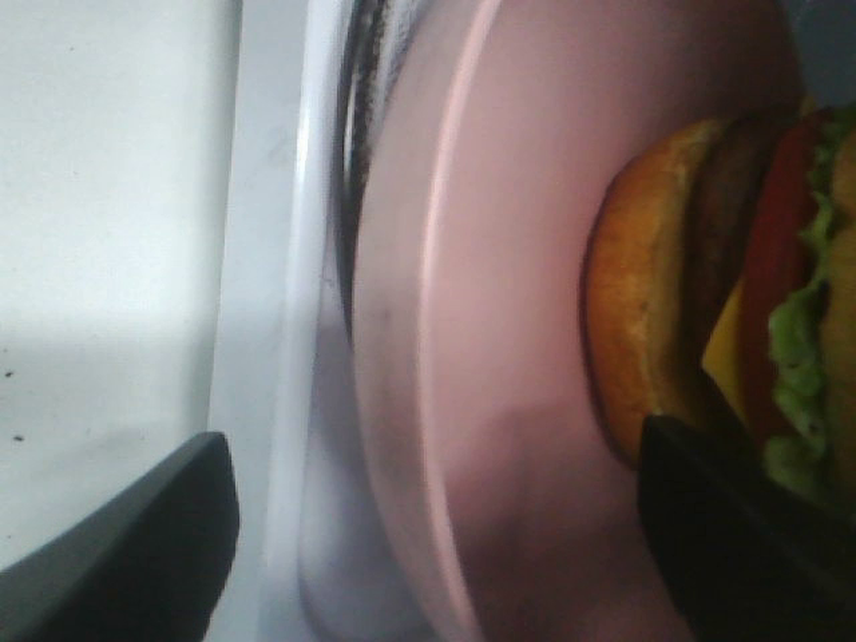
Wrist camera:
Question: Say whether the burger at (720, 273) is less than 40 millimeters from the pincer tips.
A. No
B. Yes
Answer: A

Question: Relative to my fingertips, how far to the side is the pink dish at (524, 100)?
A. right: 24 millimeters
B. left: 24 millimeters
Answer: A

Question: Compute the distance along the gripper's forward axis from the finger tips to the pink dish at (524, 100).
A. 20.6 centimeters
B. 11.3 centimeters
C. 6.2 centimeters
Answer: C

